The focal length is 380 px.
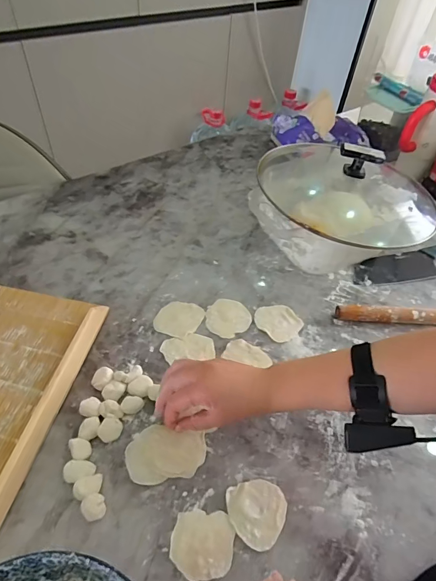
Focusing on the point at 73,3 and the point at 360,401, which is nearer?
the point at 360,401

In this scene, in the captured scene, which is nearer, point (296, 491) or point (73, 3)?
point (296, 491)

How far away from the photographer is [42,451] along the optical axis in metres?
0.45

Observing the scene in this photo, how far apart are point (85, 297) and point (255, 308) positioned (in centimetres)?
27.7

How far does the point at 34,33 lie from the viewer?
4.035ft

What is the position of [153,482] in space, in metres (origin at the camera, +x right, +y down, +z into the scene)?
(-0.075, 0.225, 0.433)

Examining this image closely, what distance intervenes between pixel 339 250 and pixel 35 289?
1.629 feet

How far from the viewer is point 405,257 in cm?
72.3

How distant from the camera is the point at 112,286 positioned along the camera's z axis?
0.63 metres

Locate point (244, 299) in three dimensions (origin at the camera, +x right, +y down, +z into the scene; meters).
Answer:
(0.044, 0.016, 0.630)

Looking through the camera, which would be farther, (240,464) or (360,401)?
(240,464)

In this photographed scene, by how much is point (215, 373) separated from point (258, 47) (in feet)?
5.65

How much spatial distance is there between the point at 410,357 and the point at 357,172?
39.3 centimetres

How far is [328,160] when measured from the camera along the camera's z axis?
756mm

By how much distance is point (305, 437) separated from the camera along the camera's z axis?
1.588 feet

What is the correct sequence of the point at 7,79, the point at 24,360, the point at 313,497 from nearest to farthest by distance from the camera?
1. the point at 313,497
2. the point at 24,360
3. the point at 7,79

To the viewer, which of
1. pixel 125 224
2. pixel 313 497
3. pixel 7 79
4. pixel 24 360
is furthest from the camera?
pixel 7 79

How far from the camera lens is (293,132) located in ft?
3.03

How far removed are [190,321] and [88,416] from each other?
0.20 metres

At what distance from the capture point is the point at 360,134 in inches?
36.97

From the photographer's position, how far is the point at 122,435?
0.47 meters

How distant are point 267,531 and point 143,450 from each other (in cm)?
16.8

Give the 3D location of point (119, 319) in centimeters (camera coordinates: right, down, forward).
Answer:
(-15.4, 4.6, 58.6)
